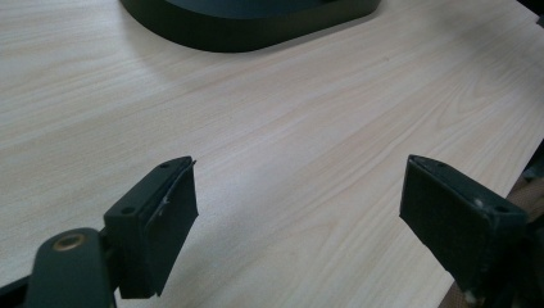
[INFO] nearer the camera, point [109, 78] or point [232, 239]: Point [232, 239].
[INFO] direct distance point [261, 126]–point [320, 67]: 8.6 cm.
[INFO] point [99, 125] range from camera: 15.3 cm.
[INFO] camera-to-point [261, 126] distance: 18.3 cm.
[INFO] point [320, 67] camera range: 23.0 cm.
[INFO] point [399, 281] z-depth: 15.3 cm.
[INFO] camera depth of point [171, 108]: 17.1 cm.
